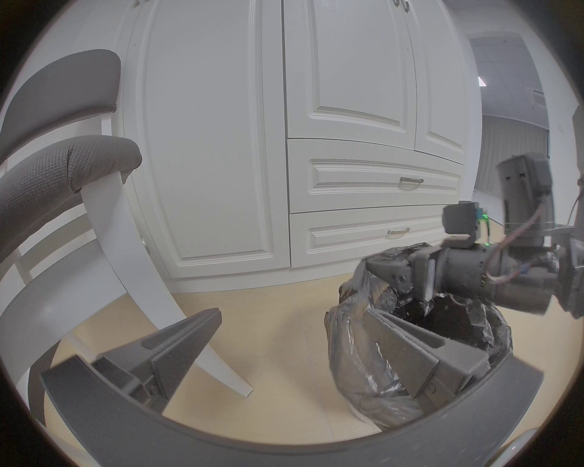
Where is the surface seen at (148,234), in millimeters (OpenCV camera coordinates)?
(-407, 2, 352)

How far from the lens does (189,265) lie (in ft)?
1.380

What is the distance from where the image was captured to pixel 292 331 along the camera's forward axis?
0.383 meters

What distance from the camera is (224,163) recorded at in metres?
0.319

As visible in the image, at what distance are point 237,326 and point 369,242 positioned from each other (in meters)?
0.492

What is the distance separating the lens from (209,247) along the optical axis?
1.341 feet

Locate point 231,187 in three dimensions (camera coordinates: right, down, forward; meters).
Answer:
(-0.140, -0.109, 0.347)

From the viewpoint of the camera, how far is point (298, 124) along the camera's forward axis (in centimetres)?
30.6

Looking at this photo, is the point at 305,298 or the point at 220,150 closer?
the point at 220,150

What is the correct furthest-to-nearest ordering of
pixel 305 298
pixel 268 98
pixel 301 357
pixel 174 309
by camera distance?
pixel 305 298 → pixel 301 357 → pixel 268 98 → pixel 174 309

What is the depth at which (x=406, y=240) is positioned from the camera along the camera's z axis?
0.541 m

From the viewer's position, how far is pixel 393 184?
414mm

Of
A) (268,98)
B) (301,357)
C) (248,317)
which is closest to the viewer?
(268,98)

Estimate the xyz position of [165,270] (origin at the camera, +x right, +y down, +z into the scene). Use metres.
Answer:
(-0.407, 0.118, 0.415)

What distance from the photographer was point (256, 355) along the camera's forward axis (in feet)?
1.053

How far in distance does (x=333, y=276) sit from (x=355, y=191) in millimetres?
313

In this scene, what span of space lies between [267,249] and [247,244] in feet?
0.186

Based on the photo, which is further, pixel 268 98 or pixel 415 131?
pixel 415 131

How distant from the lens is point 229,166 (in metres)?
0.324

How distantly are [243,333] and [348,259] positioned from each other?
0.408m

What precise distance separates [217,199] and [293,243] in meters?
0.235

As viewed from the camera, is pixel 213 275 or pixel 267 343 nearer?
pixel 267 343

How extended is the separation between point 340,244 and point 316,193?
18.9 centimetres
